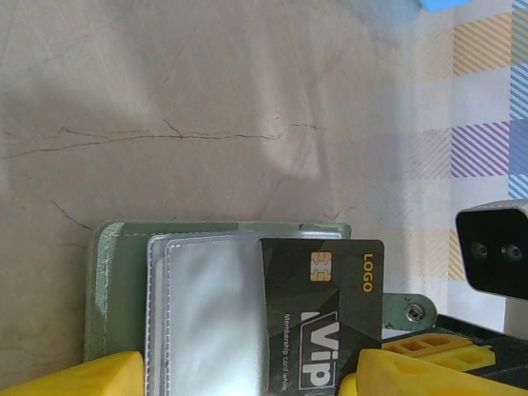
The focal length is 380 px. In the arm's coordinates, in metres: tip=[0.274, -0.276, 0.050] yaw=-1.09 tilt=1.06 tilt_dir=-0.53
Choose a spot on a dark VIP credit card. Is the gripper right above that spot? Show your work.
Dark VIP credit card: pixel (323, 305)
Where the gripper would land: (185, 356)
Offset right in the picture ~ 0.057 m
Offset up in the picture ~ 0.008 m
Picture right, in the arm's axes = (cos(yaw), sin(yaw)) = (cos(-1.09), sin(-1.09)) = (0.462, -0.887)
Picture up, in the arm's axes = (-sin(yaw), cos(yaw)) = (0.887, 0.462)
Move = offset right * picture right + offset up * picture up = 0.057 * (0.462, -0.887) + 0.008 * (0.887, 0.462) = (0.033, -0.047) m
Target = tip + move = (0.274, -0.276) + (0.033, -0.047) = (0.307, -0.323) m
Distance to move = sqrt(0.033**2 + (-0.047)**2) = 0.057 m
Lined up (within 0.02 m)? 0.057 >= 0.02, so no
